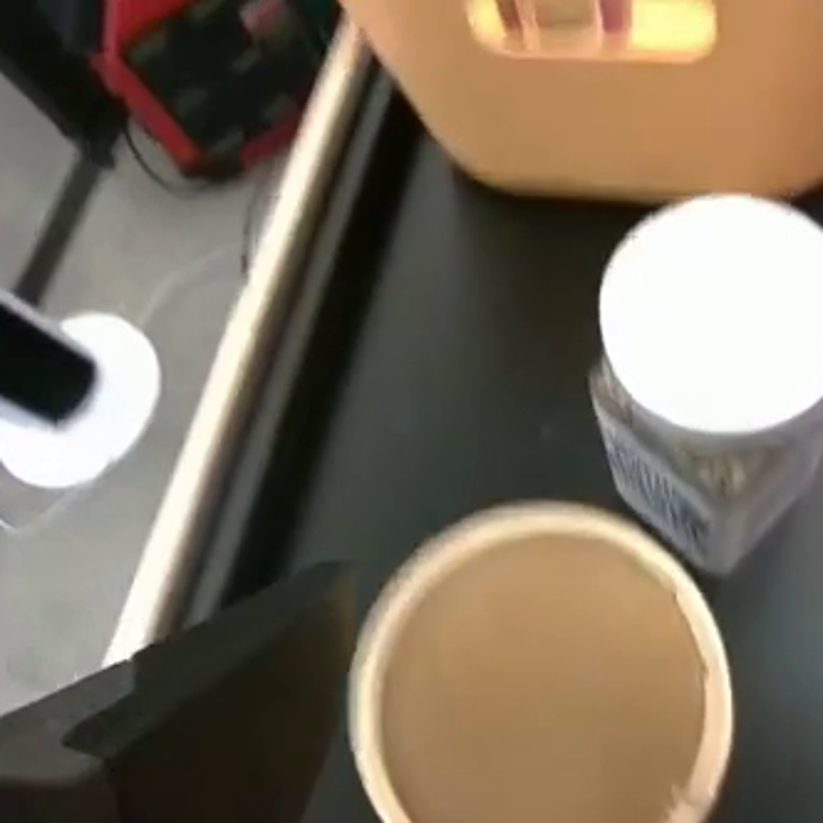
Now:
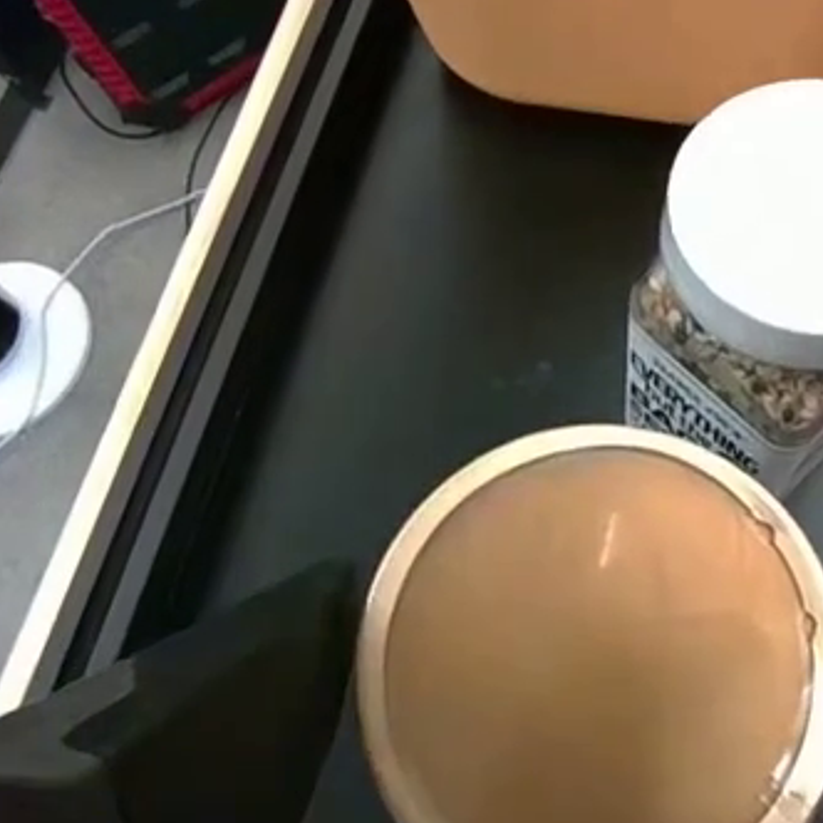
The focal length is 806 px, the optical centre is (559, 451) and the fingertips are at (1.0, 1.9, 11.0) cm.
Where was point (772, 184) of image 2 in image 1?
[682, 300]
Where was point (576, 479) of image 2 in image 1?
[524, 565]
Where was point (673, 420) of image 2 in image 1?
[641, 481]
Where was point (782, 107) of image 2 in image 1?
[693, 228]
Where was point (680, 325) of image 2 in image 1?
[629, 409]
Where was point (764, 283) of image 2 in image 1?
[677, 386]
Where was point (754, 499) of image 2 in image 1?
[666, 577]
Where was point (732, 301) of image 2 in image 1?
[652, 402]
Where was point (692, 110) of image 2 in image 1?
[665, 191]
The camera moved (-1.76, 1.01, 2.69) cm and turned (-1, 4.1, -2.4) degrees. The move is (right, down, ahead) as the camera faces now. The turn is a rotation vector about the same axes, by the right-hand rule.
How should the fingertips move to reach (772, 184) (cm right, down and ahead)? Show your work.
In image 1: (682, 300)
Lens distortion: small
Without the rotation = (682, 300) rotated by (1, -4.1, 2.4) degrees = (630, 291)
Shift in x = 630 - 772 = -142 px
Pixels from centre = 630 - 559 = 71 px
Depth = (focal length * move right - pixels from centre * move ahead) / shift = (806 * (-1.76) - 71 * 2.69) / (-142) = (-1418.56 - 190.99) / (-142) = -1609.55 / (-142) = 11.3 cm
Right of the camera = (x - centre x) * depth / focal length = (772 - 559) * 11.3 / 806 = 3.0 cm
Down from the camera = (y - centre y) * depth / focal length = (184 - 451) * 11.3 / 806 = -3.7 cm
From the fingertips = (right, down, depth) - fingertips = (3.0, -3.7, 11.3) - (1.0, 1.9, 11.0) = (2.0, -5.6, 0.3) cm
Would closing now pinch that exact spot? no
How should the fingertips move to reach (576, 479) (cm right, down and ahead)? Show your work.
In image 1: (524, 565)
Lens distortion: small
Without the rotation = (524, 565) rotated by (1, -4.1, 2.4) degrees = (462, 549)
Shift in x = 462 - 576 = -114 px
Pixels from centre = 462 - 559 = -97 px
Depth = (focal length * move right - pixels from centre * move ahead) / shift = (806 * (-1.76) - (-97) * 2.69) / (-114) = (-1418.56 - (-260.93)) / (-114) = -1157.63 / (-114) = 10.2 cm
Right of the camera = (x - centre x) * depth / focal length = (576 - 559) * 10.2 / 806 = 0.2 cm
Down from the camera = (y - centre y) * depth / focal length = (479 - 451) * 10.2 / 806 = 0.4 cm
From the fingertips = (right, down, depth) - fingertips = (0.2, 0.4, 10.2) - (1.0, 1.9, 11.0) = (-0.8, -1.5, -0.8) cm
Would closing now pinch that exact spot? maybe
